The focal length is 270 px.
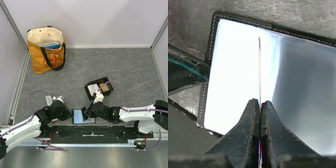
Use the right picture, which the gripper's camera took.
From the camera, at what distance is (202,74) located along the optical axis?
0.227 m

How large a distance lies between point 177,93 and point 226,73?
88 millimetres

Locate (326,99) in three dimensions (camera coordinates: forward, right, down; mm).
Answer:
(181, 50, 10)

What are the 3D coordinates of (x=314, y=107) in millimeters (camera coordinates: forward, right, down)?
(186, 43, 16)

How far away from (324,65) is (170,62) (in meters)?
0.119

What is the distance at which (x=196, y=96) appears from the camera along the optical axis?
0.267m

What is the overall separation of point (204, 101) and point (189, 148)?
0.210 ft

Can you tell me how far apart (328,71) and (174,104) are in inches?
7.08

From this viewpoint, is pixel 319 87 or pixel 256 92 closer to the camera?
pixel 319 87

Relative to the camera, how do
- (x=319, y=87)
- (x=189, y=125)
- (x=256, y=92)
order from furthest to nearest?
(x=189, y=125)
(x=256, y=92)
(x=319, y=87)

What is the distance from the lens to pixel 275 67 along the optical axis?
0.196 m

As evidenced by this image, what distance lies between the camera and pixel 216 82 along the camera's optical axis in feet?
0.749

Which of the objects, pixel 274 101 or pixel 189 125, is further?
pixel 189 125

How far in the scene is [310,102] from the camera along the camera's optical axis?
18.7 cm

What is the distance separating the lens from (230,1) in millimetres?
221

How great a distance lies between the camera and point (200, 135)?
0.889ft

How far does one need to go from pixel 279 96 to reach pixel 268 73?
19 millimetres

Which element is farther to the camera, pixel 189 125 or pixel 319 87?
pixel 189 125

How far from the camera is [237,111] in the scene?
0.226m

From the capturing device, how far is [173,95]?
11.48 inches

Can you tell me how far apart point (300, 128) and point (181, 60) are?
0.351ft

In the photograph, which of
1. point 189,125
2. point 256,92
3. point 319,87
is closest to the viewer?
point 319,87

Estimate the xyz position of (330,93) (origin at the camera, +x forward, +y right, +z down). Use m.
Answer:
(0.178, 0.053, 0.006)
